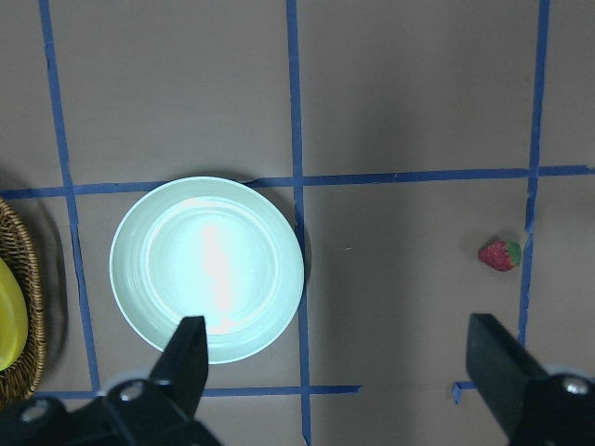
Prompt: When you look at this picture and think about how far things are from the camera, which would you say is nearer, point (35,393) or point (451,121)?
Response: Point (451,121)

